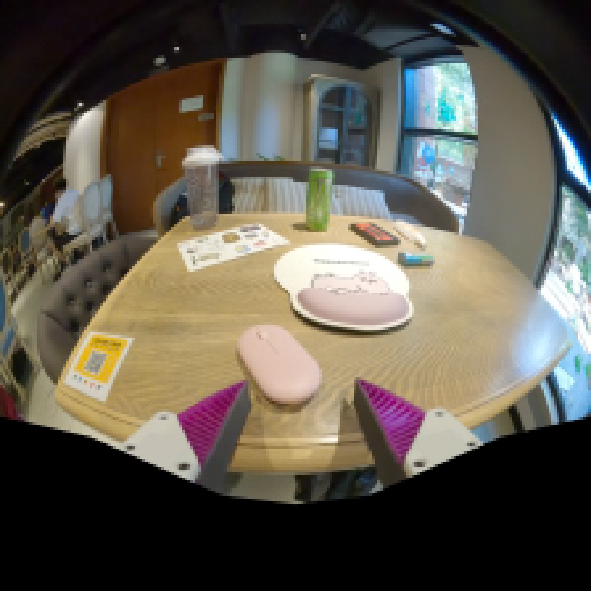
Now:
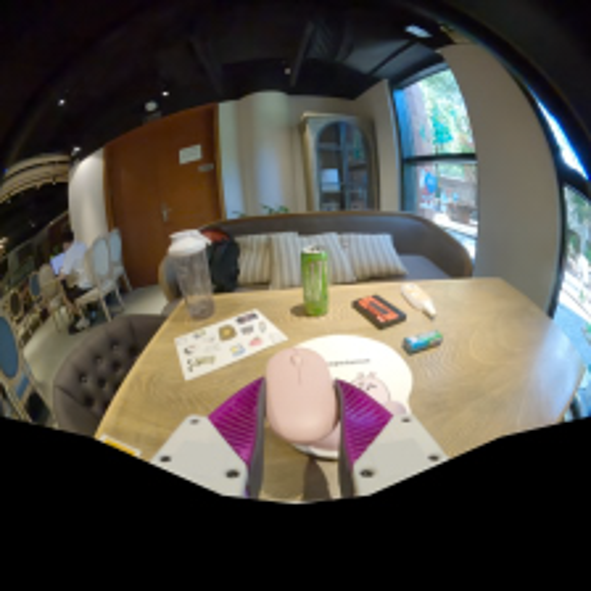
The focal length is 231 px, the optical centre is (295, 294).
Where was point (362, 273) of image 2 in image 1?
hidden
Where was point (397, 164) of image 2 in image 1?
[397, 133]
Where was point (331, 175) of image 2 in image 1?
[330, 134]
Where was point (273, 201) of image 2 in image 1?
[269, 152]
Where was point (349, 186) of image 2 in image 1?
[346, 146]
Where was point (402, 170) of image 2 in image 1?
[401, 139]
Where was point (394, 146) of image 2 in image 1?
[397, 116]
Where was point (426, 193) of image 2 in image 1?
[422, 163]
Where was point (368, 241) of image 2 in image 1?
[361, 194]
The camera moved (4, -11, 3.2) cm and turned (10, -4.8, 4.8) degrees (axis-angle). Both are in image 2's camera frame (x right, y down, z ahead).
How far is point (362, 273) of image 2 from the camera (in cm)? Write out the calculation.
In image 1: hidden, so can't triangulate
Depth by eye ≈ 122.4 cm
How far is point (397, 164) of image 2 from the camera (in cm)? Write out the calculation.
In image 1: (397, 133)
Lens distortion: too large to triangulate
Depth by eye ≈ 198.3 cm
